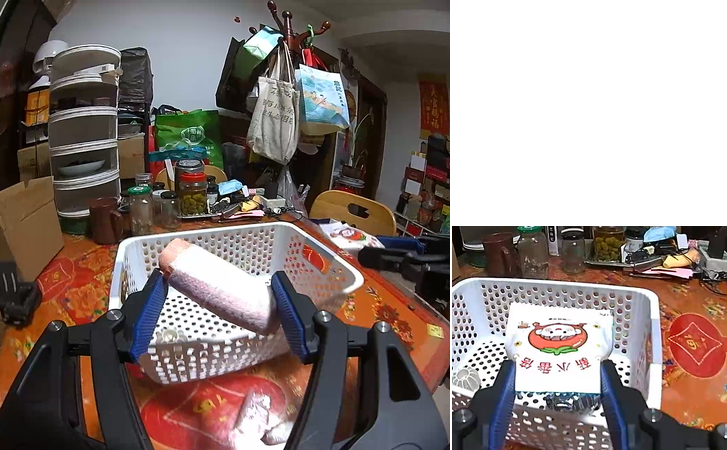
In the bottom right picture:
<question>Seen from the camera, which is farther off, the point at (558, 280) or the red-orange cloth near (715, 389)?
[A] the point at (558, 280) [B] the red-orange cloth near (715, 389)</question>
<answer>A</answer>
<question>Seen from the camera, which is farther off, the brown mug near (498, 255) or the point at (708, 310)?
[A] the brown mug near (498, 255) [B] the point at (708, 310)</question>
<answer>A</answer>
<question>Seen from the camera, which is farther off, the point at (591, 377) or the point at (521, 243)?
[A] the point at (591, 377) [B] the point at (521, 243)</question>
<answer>B</answer>
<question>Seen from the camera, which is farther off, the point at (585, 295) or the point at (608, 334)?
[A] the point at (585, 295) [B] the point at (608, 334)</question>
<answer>A</answer>
